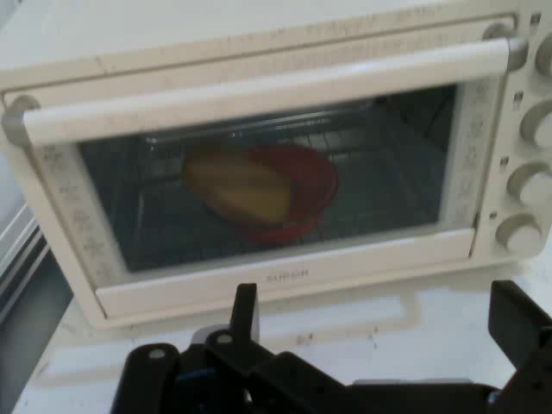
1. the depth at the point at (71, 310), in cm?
54.9 centimetres
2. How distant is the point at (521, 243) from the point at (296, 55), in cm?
26.8 centimetres
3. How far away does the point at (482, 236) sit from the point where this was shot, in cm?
49.3 centimetres
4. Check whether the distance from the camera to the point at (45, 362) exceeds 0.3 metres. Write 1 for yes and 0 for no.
1
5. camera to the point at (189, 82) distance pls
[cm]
40.5 centimetres
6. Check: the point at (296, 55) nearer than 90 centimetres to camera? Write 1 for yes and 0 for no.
1
